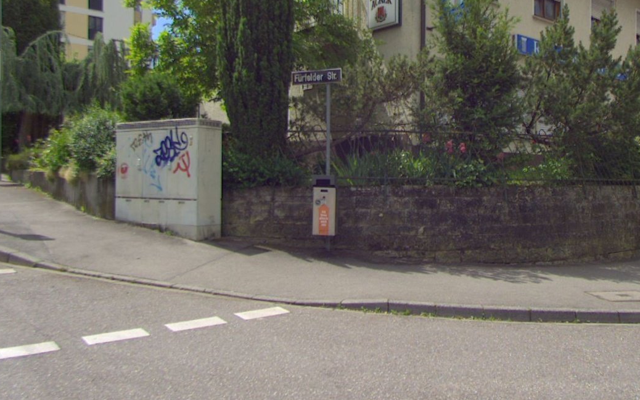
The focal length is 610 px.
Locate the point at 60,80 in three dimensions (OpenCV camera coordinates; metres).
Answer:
(-8.40, -3.76, 20.79)

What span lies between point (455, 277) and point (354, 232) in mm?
2165

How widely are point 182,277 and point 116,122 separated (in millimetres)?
5239

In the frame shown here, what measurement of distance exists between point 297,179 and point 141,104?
334cm

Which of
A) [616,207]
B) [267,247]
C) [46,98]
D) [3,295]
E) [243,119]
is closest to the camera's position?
[3,295]

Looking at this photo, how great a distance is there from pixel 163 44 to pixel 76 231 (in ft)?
15.1

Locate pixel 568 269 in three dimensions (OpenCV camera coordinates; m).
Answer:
(3.79, 1.02, 9.01)

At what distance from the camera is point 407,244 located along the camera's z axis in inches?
372

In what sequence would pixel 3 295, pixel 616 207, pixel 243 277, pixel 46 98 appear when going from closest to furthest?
pixel 3 295
pixel 243 277
pixel 616 207
pixel 46 98

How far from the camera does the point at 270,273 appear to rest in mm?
7899

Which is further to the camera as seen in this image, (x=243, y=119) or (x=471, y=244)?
(x=243, y=119)

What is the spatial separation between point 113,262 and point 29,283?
4.12 feet

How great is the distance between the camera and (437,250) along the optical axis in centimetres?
945

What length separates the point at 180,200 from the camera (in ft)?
32.8

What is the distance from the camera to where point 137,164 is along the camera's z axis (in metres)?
10.7

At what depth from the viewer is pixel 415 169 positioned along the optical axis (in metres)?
9.76

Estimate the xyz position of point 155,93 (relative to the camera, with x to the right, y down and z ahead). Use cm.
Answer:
(-291, -185, 1126)

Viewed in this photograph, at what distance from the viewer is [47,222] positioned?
10.4 meters

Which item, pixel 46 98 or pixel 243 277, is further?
pixel 46 98

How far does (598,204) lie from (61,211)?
975cm

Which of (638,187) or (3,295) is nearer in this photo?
(3,295)

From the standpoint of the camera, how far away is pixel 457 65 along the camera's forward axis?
385 inches

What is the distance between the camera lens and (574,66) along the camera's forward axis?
1038 centimetres
